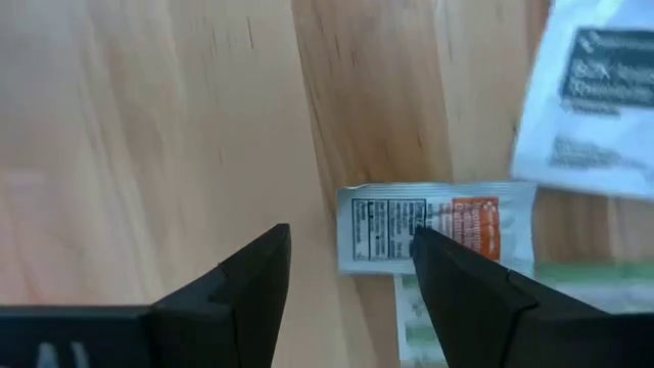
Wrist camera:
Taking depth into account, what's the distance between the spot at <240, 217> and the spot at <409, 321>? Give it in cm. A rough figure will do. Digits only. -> 7
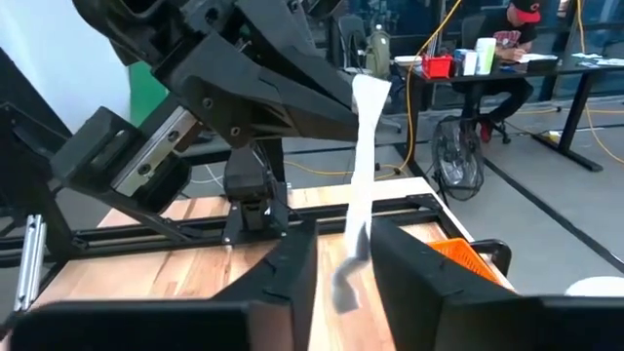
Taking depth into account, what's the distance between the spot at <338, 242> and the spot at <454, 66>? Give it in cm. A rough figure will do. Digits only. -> 195
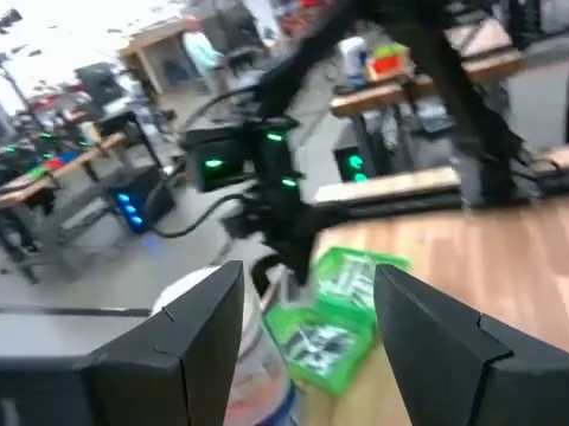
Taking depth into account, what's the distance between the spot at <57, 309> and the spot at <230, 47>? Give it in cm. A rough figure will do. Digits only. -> 386
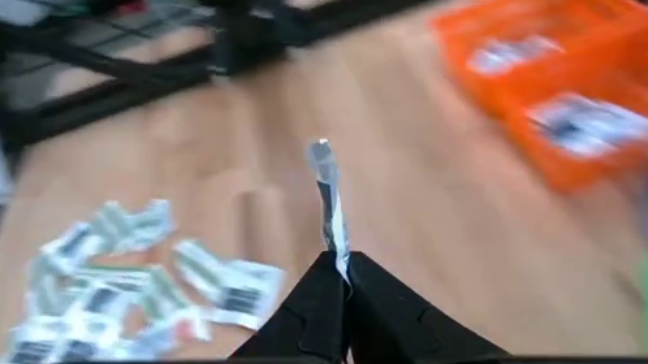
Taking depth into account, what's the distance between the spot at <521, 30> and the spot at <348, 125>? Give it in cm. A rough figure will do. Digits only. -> 21
